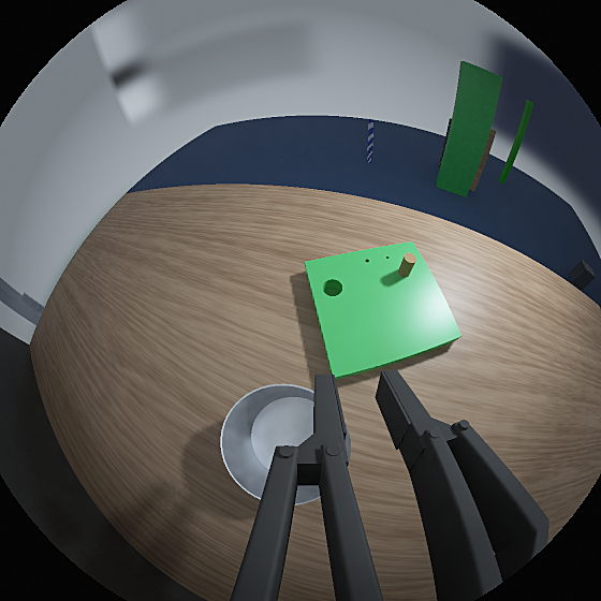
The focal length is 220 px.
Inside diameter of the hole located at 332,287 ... 3 cm
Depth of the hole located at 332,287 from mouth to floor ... 2 cm
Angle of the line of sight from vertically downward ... 30°
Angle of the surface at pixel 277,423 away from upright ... 90°
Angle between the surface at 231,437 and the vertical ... 3°
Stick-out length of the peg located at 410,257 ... 3 cm
